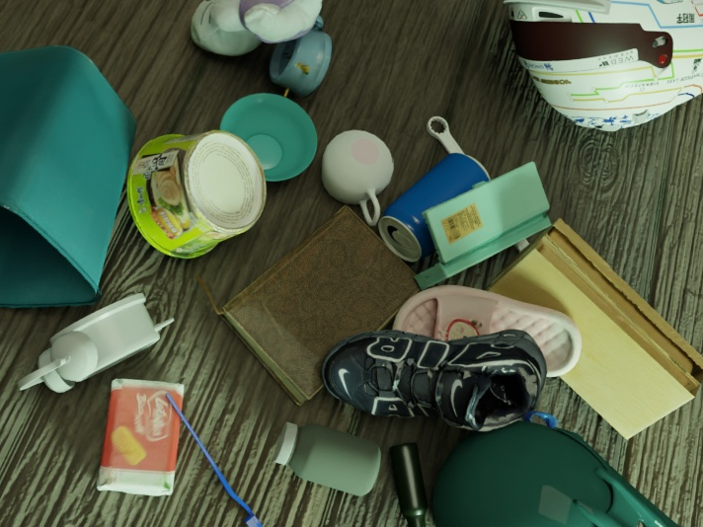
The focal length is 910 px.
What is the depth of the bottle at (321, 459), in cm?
98.7
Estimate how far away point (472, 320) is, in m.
1.036
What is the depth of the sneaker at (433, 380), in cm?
96.3
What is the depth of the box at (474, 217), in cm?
111.4
